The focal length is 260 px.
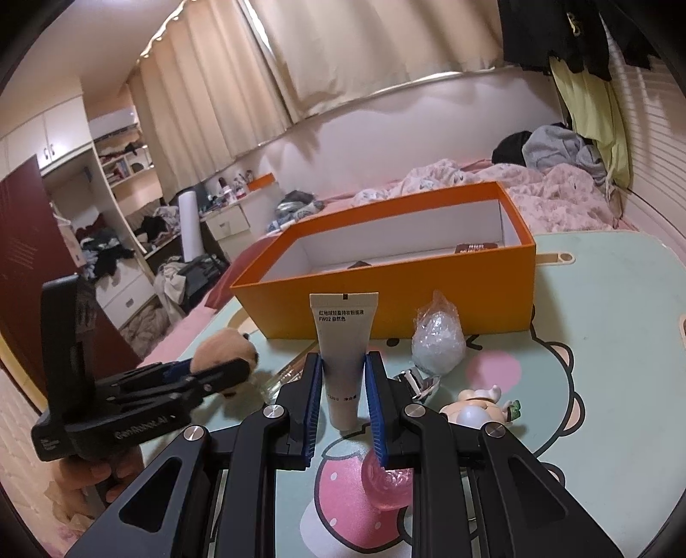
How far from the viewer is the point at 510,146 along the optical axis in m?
0.950

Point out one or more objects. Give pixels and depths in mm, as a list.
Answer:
- tube (343, 344): 108 mm

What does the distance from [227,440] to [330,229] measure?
0.266m

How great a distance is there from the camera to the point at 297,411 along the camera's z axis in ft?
0.265

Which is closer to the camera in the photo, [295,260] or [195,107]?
[295,260]

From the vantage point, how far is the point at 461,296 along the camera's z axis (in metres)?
0.154

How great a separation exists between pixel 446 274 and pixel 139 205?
8.807 feet

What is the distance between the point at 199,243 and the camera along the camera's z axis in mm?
1667

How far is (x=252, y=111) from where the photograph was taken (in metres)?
1.337

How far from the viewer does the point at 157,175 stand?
184.2cm

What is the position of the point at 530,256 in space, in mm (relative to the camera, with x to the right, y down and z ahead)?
(104, -20, 119)

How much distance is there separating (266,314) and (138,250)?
196.0 cm

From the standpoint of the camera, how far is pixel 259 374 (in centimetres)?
21.6

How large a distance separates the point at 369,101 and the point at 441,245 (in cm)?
136.1

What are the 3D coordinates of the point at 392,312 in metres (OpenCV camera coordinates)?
(0.035, 0.014, 0.180)

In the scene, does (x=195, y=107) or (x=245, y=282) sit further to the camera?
(x=195, y=107)

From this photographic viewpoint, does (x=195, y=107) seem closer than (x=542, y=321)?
No

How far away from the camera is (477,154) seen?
3.788 feet
